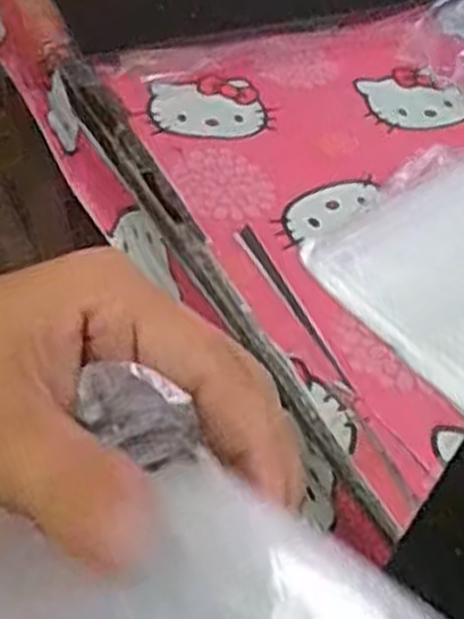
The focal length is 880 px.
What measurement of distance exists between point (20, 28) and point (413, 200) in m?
0.376

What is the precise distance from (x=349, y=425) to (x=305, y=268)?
0.100 m

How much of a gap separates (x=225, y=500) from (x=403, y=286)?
317 mm

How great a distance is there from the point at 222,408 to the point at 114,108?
1.329 feet

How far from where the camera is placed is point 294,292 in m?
0.480

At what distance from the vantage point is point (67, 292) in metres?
0.219

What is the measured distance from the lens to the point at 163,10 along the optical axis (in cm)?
86.8

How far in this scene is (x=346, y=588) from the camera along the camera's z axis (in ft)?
0.562

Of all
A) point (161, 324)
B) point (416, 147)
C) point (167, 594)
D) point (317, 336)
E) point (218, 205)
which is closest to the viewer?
point (167, 594)

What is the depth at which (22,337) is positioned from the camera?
0.217m

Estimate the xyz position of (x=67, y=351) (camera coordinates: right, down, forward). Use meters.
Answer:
(-0.038, 0.009, 0.217)

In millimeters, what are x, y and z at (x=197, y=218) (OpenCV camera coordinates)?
(-20, -52, 511)

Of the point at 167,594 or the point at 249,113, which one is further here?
the point at 249,113

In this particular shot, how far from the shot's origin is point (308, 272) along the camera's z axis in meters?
0.487

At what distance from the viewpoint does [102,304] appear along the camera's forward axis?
0.216 m

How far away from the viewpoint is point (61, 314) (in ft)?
0.712

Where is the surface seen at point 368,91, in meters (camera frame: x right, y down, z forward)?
(0.098, -0.156, 0.616)

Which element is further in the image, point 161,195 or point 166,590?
point 161,195

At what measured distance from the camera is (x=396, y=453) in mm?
419

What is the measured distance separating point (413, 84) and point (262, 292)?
0.766 feet

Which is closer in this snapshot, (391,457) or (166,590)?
(166,590)

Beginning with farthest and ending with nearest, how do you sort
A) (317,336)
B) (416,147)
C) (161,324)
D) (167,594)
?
1. (416,147)
2. (317,336)
3. (161,324)
4. (167,594)

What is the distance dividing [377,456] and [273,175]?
20.2 cm
